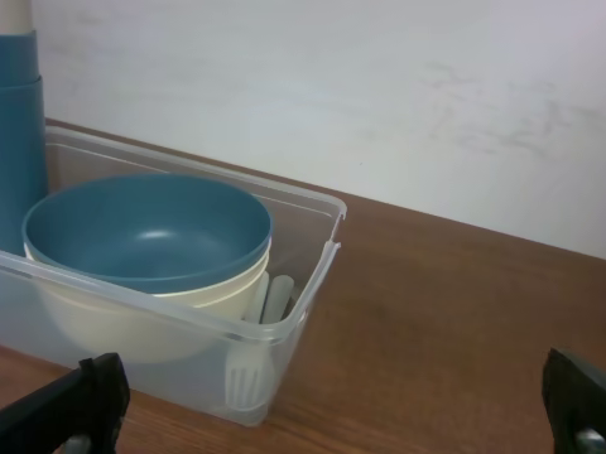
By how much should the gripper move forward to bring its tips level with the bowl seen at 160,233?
26.3cm forward.
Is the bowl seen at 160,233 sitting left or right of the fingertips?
My answer: left.
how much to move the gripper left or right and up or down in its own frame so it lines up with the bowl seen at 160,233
Go 15.1cm left and 9.0cm down.
